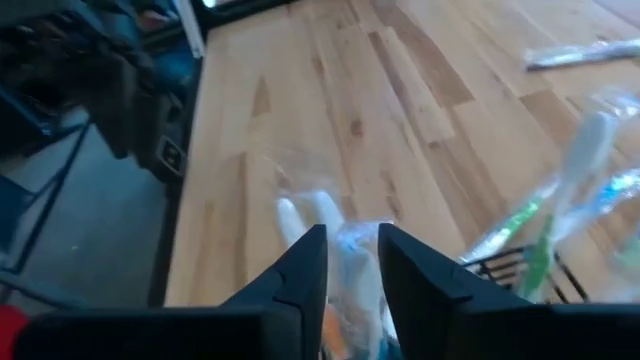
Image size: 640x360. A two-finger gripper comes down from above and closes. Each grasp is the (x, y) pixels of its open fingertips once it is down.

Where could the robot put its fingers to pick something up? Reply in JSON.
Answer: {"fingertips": [[540, 187], [622, 160]]}

